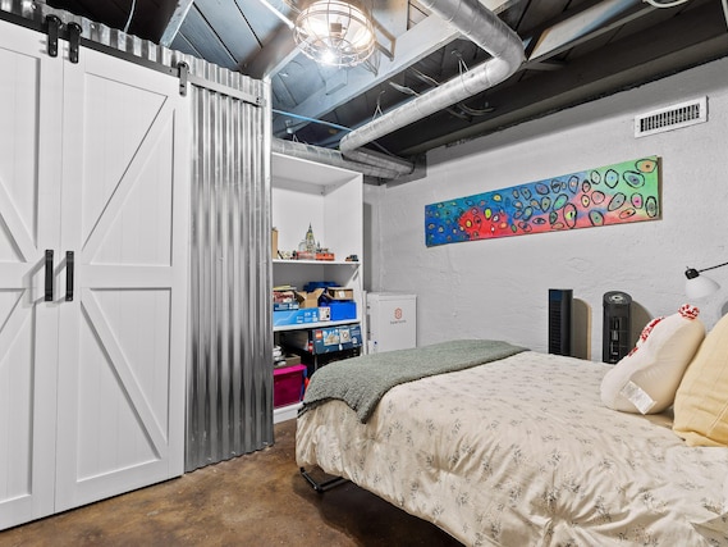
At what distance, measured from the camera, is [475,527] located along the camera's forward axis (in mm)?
1333

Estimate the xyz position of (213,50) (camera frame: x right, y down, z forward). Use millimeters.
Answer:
(-1015, -1498, 2661)

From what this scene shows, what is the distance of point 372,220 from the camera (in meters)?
4.43

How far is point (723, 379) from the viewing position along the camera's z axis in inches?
46.0

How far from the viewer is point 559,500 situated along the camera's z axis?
1.14m

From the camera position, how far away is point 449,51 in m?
2.61

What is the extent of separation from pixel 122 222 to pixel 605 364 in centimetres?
281

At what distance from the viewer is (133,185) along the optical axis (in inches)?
84.9

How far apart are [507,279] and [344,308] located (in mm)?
1399

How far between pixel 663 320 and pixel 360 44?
189 centimetres

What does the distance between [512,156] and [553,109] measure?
436 mm

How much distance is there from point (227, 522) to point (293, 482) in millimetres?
441

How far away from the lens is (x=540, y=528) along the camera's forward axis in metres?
1.17

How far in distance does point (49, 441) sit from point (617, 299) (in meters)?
3.21

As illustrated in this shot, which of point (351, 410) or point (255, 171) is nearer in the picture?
point (351, 410)

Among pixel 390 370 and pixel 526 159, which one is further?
pixel 526 159

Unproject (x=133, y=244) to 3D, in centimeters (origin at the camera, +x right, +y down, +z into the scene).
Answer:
(-125, -16, 216)

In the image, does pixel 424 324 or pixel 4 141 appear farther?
pixel 424 324

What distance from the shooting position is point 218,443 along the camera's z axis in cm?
245

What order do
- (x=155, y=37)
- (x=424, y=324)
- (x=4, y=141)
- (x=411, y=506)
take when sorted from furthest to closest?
1. (x=424, y=324)
2. (x=155, y=37)
3. (x=4, y=141)
4. (x=411, y=506)

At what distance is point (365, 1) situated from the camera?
2123mm

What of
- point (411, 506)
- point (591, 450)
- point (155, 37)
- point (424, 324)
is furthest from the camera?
point (424, 324)

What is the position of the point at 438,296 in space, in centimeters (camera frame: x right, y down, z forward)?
(71, 22, 377)
